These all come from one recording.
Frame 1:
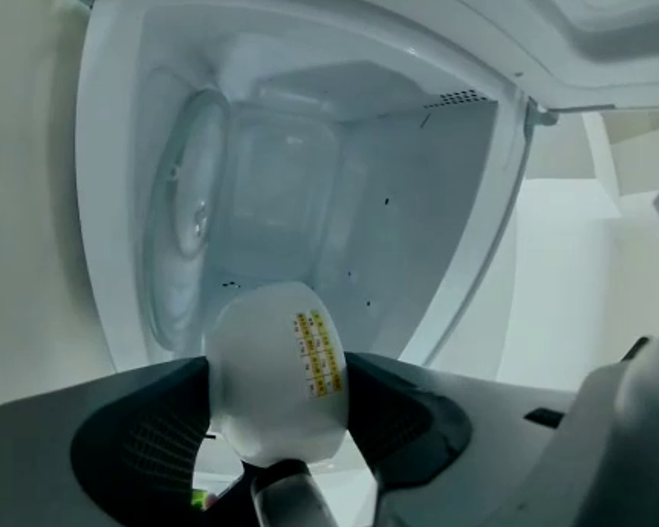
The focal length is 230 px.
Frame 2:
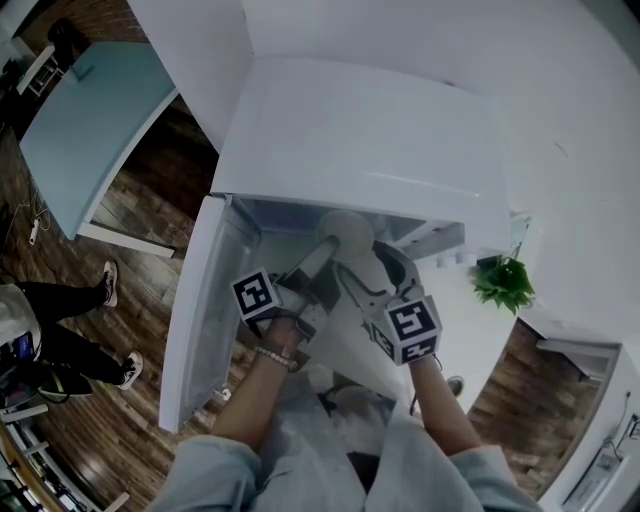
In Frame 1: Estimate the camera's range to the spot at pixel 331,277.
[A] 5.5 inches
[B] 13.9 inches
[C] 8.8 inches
[B] 13.9 inches

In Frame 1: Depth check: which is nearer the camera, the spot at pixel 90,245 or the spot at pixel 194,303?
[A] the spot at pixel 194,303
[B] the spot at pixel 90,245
[B] the spot at pixel 90,245

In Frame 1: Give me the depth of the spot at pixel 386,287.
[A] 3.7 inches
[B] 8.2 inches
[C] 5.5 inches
[B] 8.2 inches

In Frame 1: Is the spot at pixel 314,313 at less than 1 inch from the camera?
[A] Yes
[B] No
[B] No

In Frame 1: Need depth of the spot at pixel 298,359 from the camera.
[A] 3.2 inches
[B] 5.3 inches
[A] 3.2 inches

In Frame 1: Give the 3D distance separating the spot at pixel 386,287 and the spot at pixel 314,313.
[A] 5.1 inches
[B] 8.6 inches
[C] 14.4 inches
[A] 5.1 inches

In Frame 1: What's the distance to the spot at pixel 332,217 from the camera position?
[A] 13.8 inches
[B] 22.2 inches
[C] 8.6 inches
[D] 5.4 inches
[A] 13.8 inches

